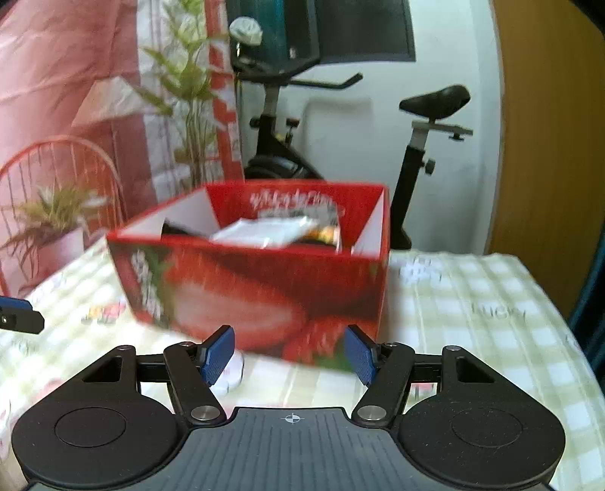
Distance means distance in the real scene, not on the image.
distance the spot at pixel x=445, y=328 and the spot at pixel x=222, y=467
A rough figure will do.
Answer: 32 centimeters
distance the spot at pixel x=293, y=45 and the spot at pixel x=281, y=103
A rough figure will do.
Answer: 40 centimeters
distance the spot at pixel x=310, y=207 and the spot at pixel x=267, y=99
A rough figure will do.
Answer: 81 centimeters
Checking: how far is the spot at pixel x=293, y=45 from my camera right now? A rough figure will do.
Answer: 121 centimeters
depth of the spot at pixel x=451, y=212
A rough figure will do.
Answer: 107 centimeters
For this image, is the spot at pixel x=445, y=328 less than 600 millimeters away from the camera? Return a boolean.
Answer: True
